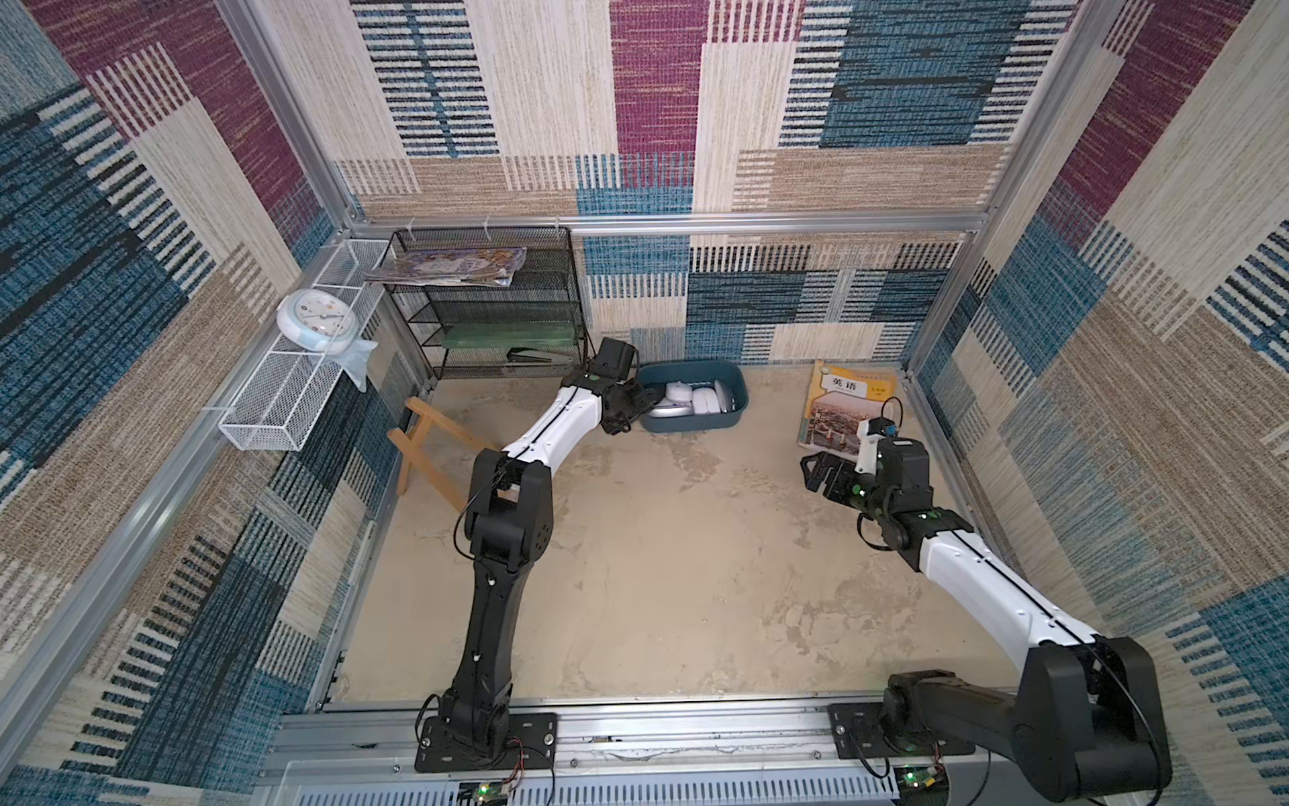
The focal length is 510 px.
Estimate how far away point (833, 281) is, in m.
1.089
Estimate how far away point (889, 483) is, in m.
0.682
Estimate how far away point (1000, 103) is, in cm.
82.0
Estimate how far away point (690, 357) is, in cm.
124.5
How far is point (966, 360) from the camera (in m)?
1.061
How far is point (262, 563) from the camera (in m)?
0.744
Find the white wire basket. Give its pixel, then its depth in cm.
(325, 318), 76.7 cm
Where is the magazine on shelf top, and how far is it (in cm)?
(448, 262), 91.8 cm
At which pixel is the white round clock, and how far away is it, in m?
(319, 319), 0.762 m
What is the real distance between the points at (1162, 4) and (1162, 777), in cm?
87.9
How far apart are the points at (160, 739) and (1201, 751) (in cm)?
124.5
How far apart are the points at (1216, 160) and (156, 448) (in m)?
1.264
